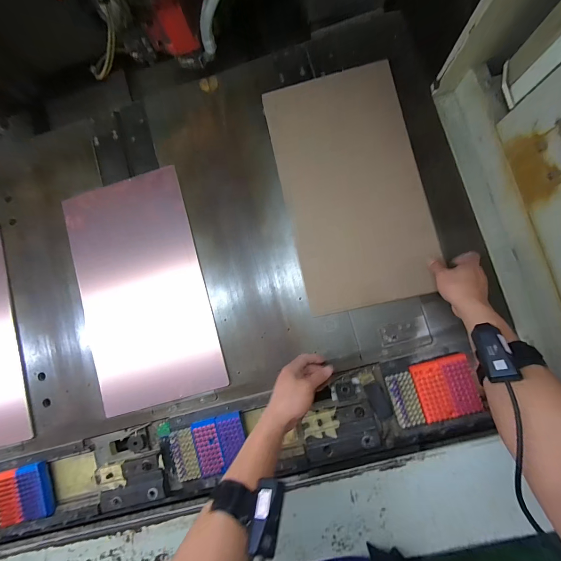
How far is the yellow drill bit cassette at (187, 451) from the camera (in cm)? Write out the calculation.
Opposite edges: (178, 430), (190, 480)
Actual size: about 11.0 cm
Size in the image = sqrt((190 - 178)^2 + (480 - 430)^2) = 51 px
Focal length: about 270 px
Depth = focal length * actual size / size in the image = 270 * 11.0 / 51 = 58.2 cm
